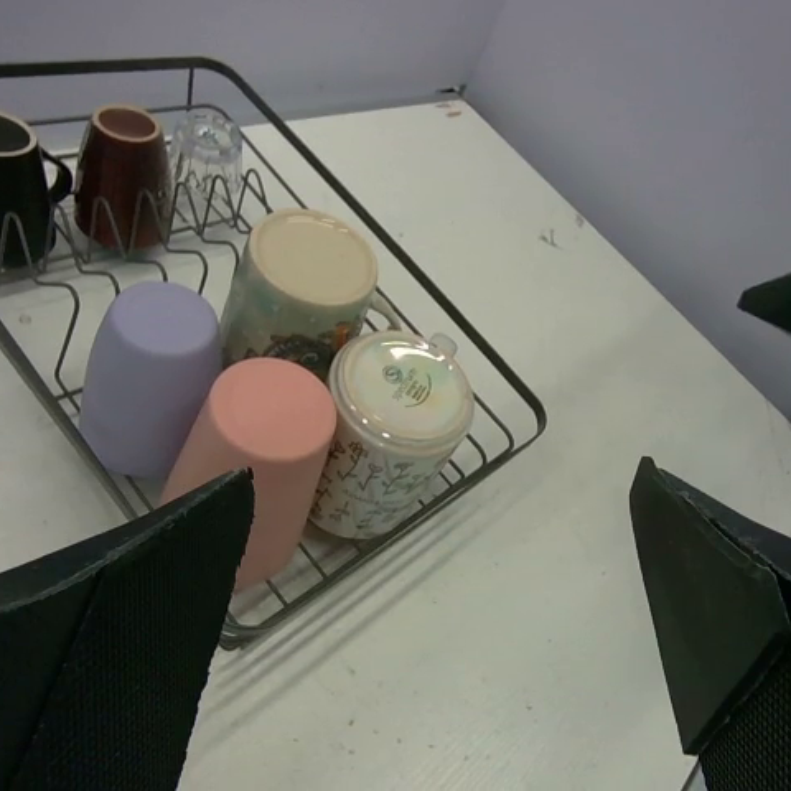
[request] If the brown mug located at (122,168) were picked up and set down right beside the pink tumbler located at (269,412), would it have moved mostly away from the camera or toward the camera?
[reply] Toward the camera.
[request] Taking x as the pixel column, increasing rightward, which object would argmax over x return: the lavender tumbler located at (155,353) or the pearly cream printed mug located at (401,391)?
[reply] The pearly cream printed mug.
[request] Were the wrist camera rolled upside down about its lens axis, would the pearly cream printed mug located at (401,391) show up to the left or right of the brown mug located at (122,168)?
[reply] Left.
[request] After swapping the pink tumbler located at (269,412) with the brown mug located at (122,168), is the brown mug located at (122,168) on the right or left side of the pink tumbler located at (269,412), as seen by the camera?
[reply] Right.
